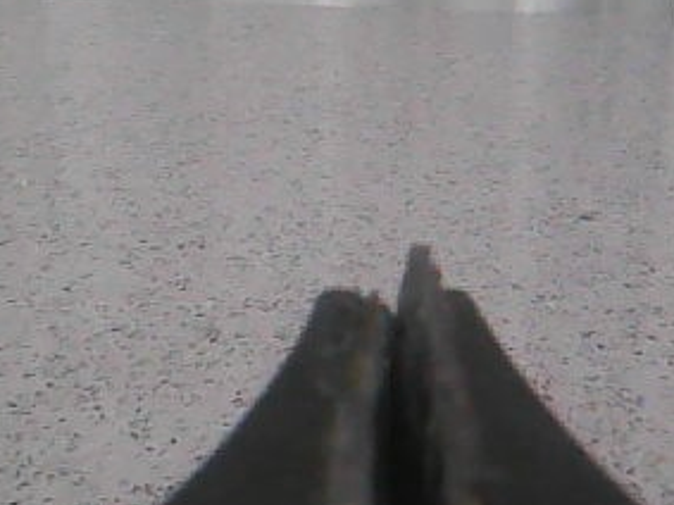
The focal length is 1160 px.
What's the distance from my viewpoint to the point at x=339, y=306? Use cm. 11.8
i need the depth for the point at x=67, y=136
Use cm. 50.1
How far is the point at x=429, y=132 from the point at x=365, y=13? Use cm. 23.3
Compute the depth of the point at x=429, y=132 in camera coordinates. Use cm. 51.7
